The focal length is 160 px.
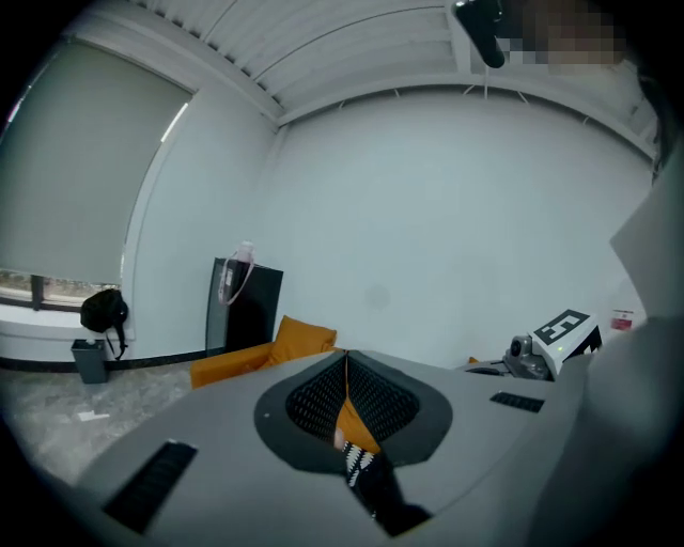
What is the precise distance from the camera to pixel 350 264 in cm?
96.8

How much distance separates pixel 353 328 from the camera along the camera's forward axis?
90.9 cm

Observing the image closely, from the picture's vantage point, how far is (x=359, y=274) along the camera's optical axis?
3.065 ft

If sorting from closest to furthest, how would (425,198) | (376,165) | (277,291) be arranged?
(425,198) → (376,165) → (277,291)

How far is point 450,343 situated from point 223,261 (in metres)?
1.424

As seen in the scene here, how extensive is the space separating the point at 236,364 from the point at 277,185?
1.538 metres

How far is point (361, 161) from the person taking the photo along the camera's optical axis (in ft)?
3.386

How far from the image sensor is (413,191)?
0.853 meters

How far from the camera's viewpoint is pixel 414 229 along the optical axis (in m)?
0.830

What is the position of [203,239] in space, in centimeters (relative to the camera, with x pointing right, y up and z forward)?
(-119.3, 28.1, 111.7)

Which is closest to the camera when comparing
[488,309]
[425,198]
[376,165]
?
[488,309]

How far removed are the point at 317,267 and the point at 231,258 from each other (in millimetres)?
596

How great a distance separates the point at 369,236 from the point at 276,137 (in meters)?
1.780

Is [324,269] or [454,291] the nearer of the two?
[454,291]

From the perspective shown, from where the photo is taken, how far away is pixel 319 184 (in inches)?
46.14

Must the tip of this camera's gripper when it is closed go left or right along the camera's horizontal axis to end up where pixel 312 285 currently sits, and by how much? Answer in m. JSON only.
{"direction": "left", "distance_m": 0.212}

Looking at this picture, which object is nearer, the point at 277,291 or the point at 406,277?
the point at 406,277

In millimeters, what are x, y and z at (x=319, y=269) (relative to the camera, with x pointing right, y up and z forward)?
(-159, 19, 1064)

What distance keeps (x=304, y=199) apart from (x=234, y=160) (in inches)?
34.46

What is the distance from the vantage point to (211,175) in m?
1.050

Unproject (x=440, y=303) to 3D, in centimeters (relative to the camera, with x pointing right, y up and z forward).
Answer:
(48.7, -15.7, 72.5)

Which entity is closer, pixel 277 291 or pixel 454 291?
pixel 454 291

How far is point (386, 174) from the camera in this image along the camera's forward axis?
940 mm

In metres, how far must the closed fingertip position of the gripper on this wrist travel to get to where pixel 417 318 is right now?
0.776

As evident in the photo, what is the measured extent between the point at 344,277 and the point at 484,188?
3.200ft

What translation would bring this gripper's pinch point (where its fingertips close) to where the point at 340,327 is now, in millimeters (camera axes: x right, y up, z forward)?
(-23, -279, 835)

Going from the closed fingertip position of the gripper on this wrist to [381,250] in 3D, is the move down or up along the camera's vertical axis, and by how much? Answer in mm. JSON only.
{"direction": "up", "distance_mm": 179}
